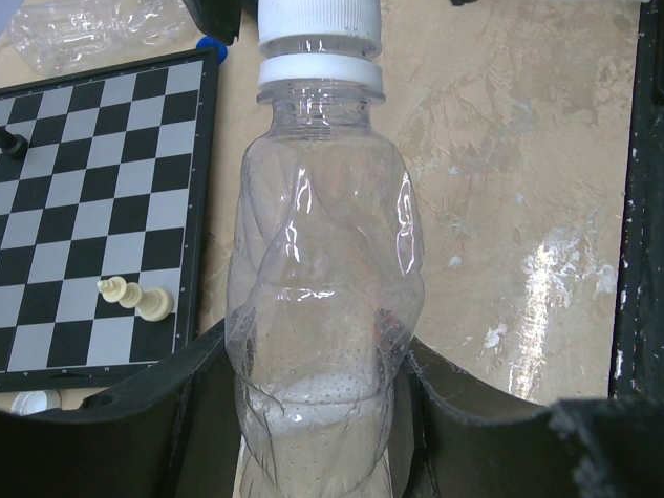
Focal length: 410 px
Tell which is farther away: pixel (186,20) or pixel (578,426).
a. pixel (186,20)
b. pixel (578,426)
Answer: a
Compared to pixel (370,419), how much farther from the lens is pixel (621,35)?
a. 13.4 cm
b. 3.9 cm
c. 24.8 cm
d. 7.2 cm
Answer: c
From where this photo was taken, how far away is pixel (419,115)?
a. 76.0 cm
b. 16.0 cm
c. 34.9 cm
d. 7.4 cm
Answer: c
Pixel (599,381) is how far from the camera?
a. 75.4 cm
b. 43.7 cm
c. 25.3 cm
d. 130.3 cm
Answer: c
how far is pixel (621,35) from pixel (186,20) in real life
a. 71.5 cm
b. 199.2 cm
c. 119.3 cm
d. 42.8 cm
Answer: d
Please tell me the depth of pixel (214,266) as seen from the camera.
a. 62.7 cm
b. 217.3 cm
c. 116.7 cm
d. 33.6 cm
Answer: d
